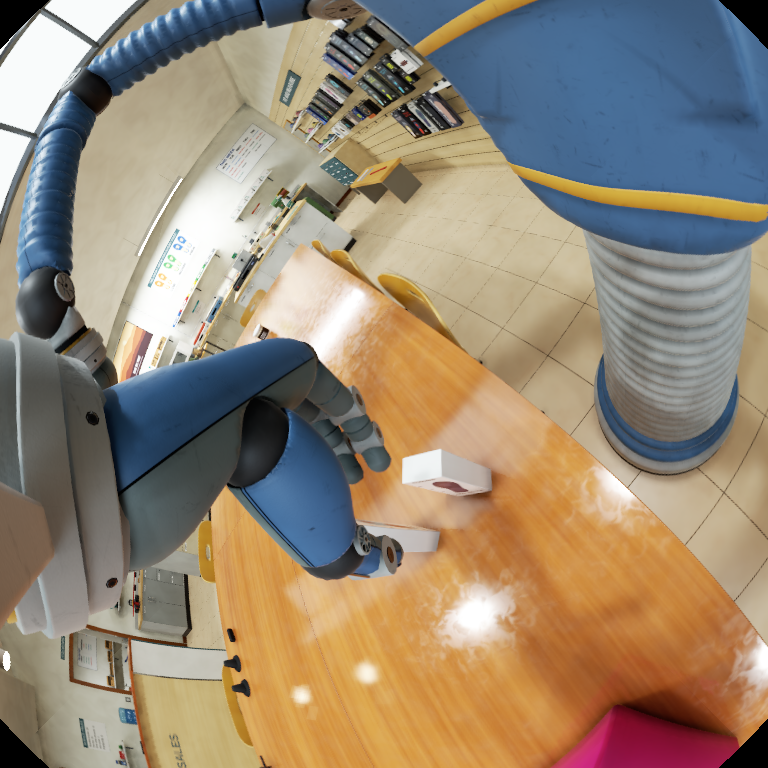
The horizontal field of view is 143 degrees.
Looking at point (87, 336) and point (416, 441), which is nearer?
point (87, 336)

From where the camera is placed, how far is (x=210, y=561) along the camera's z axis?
141.8 centimetres

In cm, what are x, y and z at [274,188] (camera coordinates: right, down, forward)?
(-209.4, -373.8, 478.6)

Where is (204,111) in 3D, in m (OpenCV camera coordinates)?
(-2.833, -4.300, 2.864)

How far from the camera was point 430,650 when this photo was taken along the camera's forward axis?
411 mm

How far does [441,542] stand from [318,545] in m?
0.470

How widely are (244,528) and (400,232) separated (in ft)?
9.578

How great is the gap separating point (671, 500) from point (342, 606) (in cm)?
111.4

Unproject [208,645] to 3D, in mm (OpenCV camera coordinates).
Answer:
(-2377, 3541, 2584)

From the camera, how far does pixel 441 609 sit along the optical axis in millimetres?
444

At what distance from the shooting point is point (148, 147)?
95.53 inches

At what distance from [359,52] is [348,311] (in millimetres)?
2277

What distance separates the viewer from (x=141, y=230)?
376.5 centimetres

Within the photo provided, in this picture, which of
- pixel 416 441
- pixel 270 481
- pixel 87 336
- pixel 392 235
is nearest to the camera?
pixel 270 481

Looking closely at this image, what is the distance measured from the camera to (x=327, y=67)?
1.873 meters

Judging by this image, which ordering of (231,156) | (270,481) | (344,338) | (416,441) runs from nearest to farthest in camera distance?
1. (270,481)
2. (416,441)
3. (344,338)
4. (231,156)

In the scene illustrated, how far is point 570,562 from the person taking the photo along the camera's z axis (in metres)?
0.339

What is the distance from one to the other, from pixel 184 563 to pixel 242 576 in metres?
3.309

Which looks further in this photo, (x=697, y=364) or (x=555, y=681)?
(x=697, y=364)

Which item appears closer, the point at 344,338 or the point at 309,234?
the point at 344,338

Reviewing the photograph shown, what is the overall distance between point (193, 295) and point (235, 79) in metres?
4.196

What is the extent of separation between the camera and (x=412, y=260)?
2497 mm

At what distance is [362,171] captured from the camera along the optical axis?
372.9cm
